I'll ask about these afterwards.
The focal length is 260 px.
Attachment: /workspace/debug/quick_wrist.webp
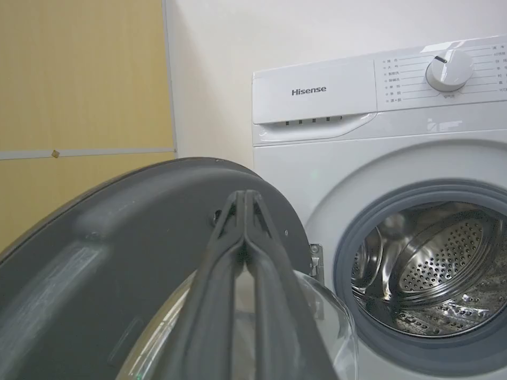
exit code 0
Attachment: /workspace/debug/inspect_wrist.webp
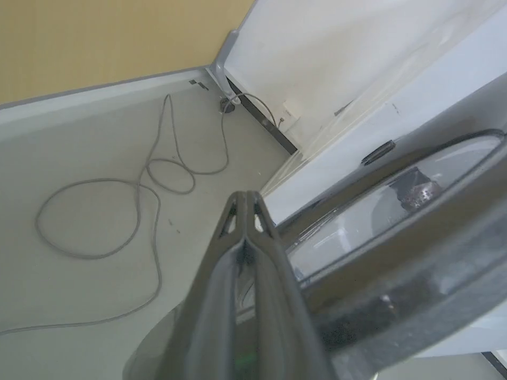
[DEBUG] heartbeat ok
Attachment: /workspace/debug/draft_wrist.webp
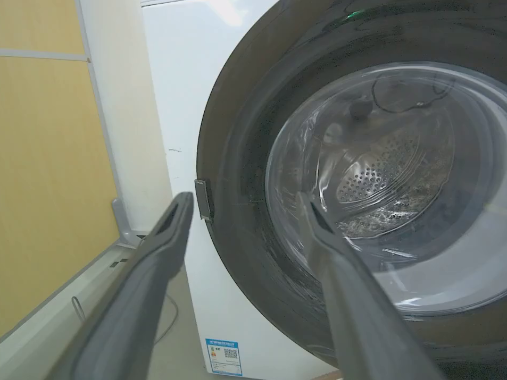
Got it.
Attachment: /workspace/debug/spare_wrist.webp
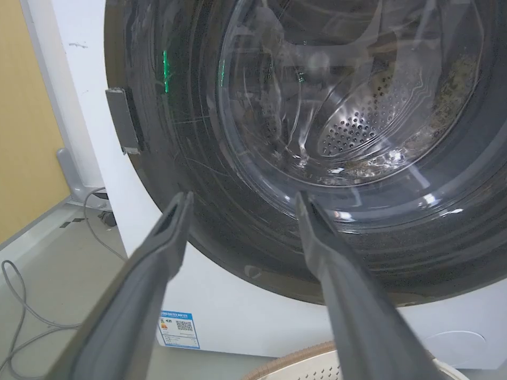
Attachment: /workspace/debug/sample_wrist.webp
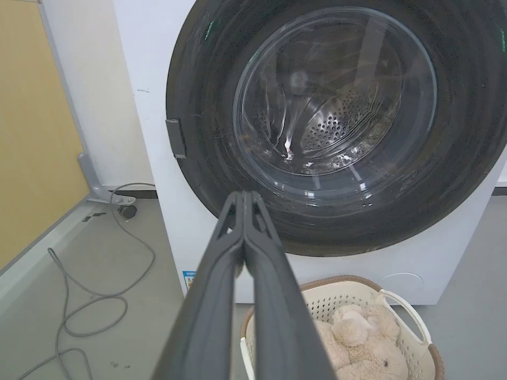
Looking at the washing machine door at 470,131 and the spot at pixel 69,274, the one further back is the spot at pixel 69,274.
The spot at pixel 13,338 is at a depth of 61.2cm.
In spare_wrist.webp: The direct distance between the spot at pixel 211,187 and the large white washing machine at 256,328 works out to 27.4cm.
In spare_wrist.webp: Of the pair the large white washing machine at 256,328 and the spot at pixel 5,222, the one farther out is the spot at pixel 5,222.
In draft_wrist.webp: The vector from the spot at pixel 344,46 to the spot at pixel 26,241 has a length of 89.4cm.
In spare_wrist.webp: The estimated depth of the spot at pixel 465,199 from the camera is 29.1cm.
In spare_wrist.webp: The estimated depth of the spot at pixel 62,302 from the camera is 61.9cm.
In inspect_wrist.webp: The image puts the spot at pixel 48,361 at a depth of 42.6cm.
